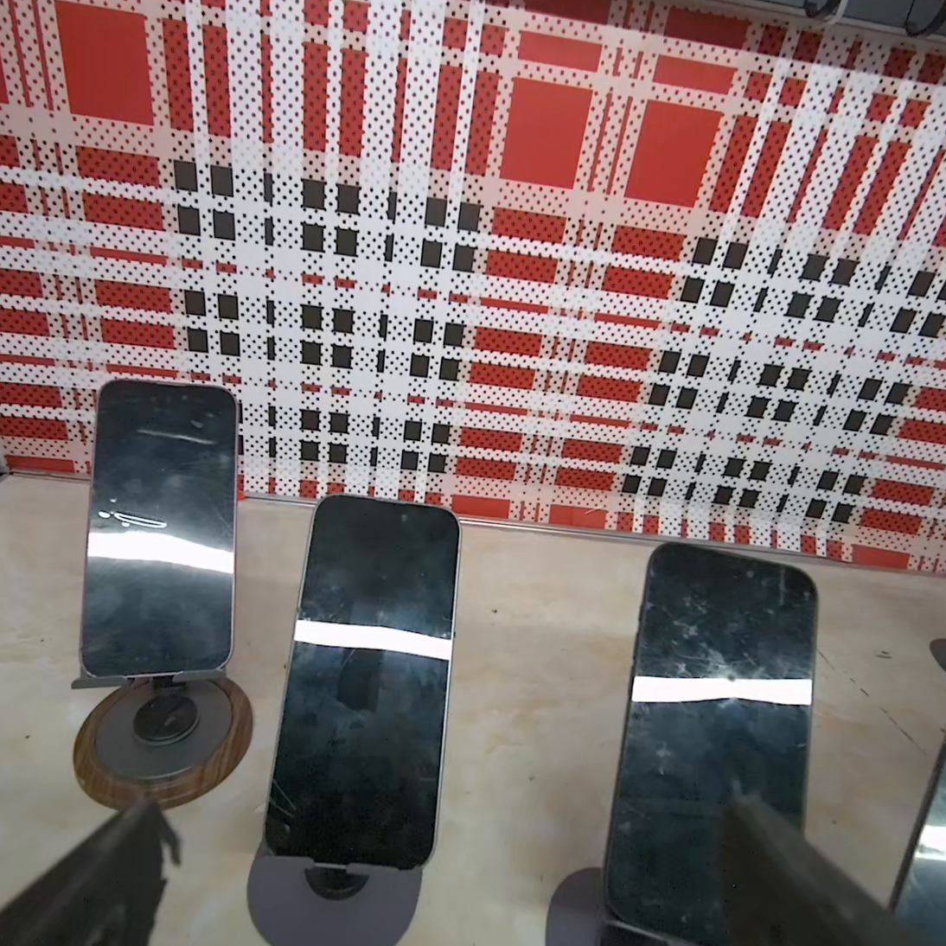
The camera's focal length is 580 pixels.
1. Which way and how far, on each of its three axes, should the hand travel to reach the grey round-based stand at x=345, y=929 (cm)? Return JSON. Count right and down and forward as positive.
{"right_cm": -4.1, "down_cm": 19.5, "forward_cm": 9.6}
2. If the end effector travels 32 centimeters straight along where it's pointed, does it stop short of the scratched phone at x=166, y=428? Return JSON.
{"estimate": false}
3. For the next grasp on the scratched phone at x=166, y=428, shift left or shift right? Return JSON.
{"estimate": "left"}
